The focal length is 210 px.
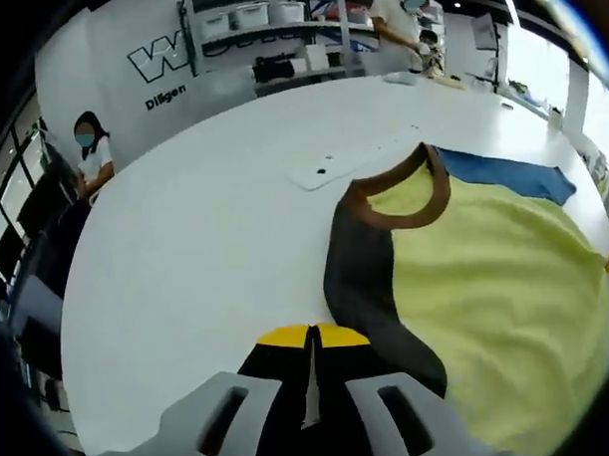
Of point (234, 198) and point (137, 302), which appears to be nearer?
point (137, 302)

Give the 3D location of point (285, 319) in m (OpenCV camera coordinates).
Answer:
(-0.013, 0.061, 0.132)

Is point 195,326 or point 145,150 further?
point 145,150

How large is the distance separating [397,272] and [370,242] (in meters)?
0.029

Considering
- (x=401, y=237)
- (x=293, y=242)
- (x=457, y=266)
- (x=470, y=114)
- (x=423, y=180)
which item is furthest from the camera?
(x=470, y=114)

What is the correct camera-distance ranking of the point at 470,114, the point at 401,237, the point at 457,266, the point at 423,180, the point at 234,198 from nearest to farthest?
the point at 457,266
the point at 401,237
the point at 423,180
the point at 234,198
the point at 470,114

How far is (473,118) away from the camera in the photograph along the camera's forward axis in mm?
362

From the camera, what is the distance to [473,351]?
0.267 feet

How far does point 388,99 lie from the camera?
1.534 ft

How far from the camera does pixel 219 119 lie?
21.46 inches

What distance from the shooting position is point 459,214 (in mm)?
158

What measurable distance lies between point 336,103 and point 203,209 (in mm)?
422

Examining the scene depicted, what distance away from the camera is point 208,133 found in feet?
1.500

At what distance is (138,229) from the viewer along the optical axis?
236 millimetres

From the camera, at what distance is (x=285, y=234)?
18.5cm

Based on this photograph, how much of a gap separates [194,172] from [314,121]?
0.238 meters

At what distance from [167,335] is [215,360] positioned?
0.173 ft

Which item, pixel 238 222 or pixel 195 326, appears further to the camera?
pixel 238 222

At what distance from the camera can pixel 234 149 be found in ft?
1.114

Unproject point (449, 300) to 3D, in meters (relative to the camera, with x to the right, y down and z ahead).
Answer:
(0.097, 0.049, 0.113)

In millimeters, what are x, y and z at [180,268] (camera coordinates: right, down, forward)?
(-119, 38, 176)

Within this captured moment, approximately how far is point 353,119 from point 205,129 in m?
0.401

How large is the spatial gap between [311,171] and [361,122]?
0.186 m
